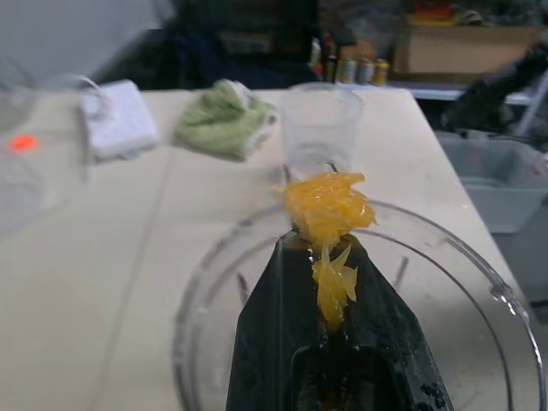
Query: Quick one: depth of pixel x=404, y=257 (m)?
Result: 0.170
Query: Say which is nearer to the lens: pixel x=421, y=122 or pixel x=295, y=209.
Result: pixel x=295, y=209
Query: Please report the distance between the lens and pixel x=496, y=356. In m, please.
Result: 0.130
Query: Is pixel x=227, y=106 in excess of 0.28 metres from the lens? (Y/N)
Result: Y
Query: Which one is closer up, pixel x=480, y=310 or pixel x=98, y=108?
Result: pixel x=480, y=310
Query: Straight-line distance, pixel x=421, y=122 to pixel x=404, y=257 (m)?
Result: 0.455
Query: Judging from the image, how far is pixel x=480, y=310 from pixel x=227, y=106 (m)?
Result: 0.454
